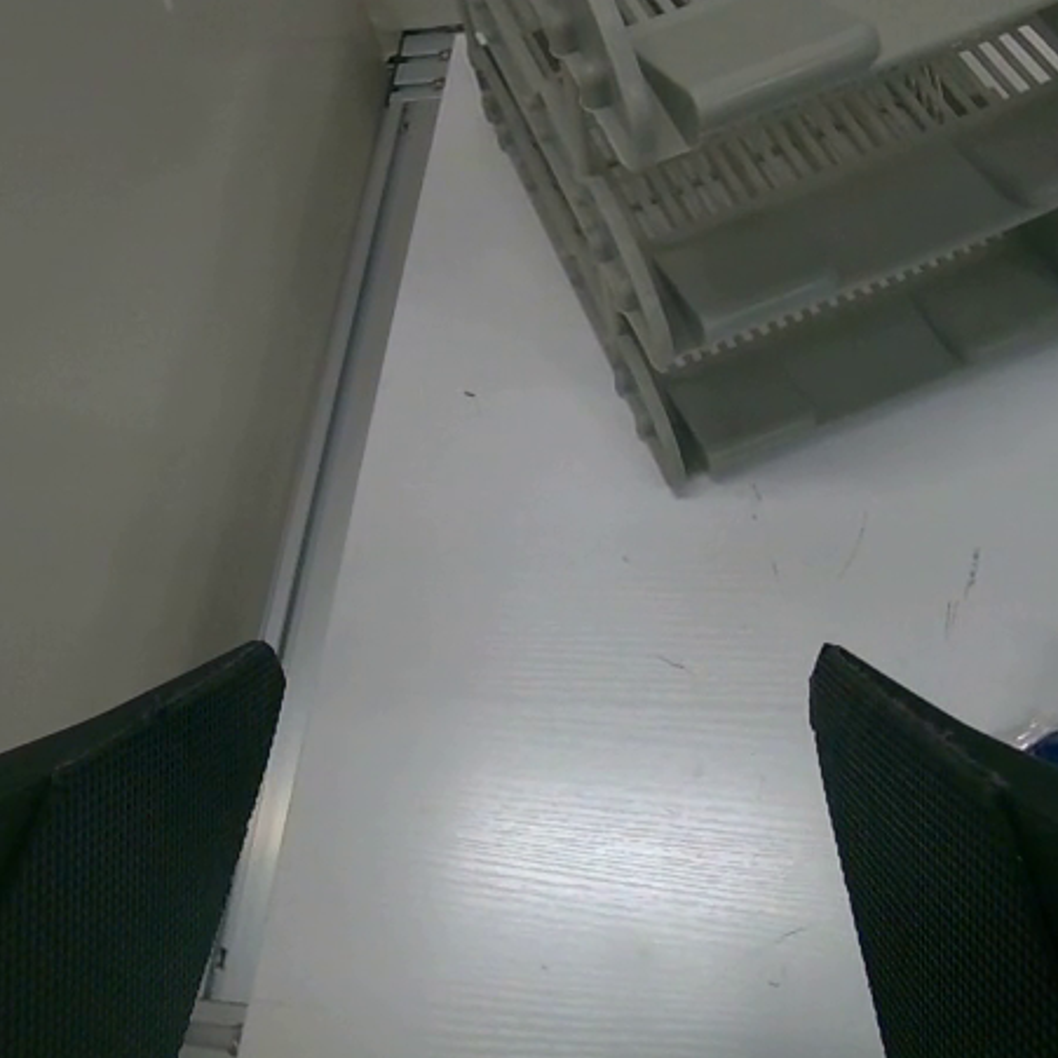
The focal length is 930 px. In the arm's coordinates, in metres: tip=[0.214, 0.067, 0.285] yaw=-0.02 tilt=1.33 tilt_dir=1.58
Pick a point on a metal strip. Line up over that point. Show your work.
Metal strip: pixel (331, 510)
Where the gripper would land: (661, 867)
Error right in the picture ≈ -0.180 m
Error up in the picture ≈ 0.197 m
Picture right, in the arm's axes = (cos(yaw), sin(yaw)) = (cos(-0.02), sin(-0.02)) = (1.000, -0.020)
Picture up, in the arm's axes = (-sin(yaw), cos(yaw)) = (0.020, 1.000)
Move = error right * picture right + error up * picture up = -0.180 * (1.000, -0.020) + 0.197 * (0.020, 1.000) = (-0.176, 0.201) m
Target = tip + move = (0.214, 0.067) + (-0.176, 0.201) = (0.038, 0.268) m
Distance to move = sqrt((-0.176)^2 + 0.201^2) = 0.267 m
Lined up already (within 0.02 m)? 0.267 >= 0.02, so no
